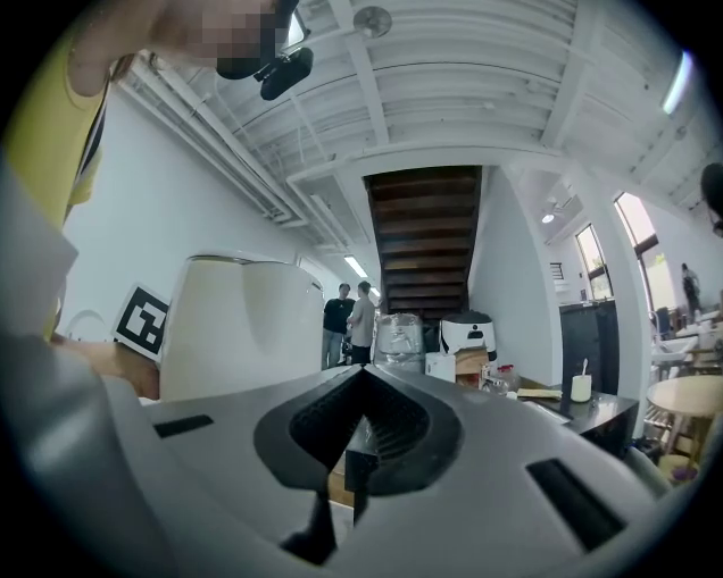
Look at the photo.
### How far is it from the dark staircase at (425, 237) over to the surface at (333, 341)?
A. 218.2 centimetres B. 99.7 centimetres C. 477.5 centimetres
A

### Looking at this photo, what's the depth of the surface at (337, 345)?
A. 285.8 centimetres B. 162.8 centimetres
A

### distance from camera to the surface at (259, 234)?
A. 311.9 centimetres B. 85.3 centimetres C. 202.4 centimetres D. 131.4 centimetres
C

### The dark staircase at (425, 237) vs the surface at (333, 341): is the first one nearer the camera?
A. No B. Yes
B

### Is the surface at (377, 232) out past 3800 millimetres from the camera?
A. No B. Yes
A

